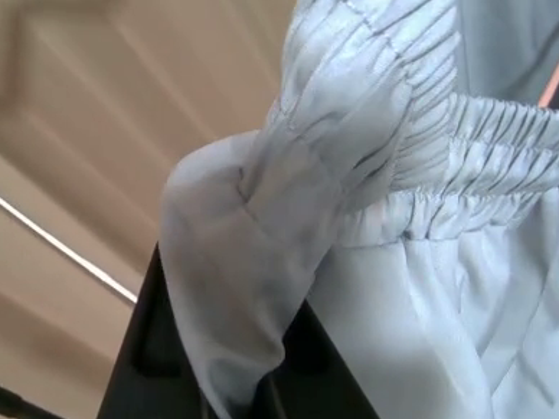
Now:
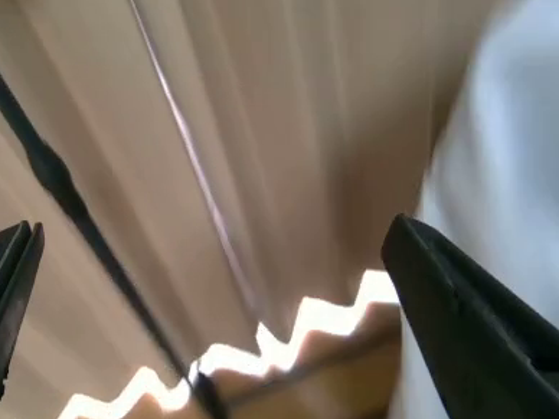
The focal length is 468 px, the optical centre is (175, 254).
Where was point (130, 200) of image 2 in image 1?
[78, 342]
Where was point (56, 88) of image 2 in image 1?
out of view
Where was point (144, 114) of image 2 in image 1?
[49, 271]
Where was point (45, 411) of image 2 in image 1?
out of view
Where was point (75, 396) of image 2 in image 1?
out of view
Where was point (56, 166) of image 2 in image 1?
out of view
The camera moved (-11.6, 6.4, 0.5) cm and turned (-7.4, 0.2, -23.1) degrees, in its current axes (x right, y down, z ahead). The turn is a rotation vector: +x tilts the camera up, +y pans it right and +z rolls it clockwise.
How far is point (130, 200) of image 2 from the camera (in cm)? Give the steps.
Same point in image 1: (78, 342)
Lens distortion: small
With the camera's turn undone = (78, 342) rotated by (7.4, -0.2, 23.1) degrees = (63, 237)
Shift in x = 63 − 130 = -67 px
Pixels from centre = 63 − 175 = -112 px
Depth = (focal length × move right − pixels from centre × move ahead) / shift = (468 × (-11.6) − (-112) × 0.5) / (-67) = (-5428.8 − (-56)) / (-67) = -5372.8 / (-67) = 80.2 cm
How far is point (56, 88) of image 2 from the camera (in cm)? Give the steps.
Same point in image 1: out of view, so can't triangulate
Depth ≈ 63.5 cm
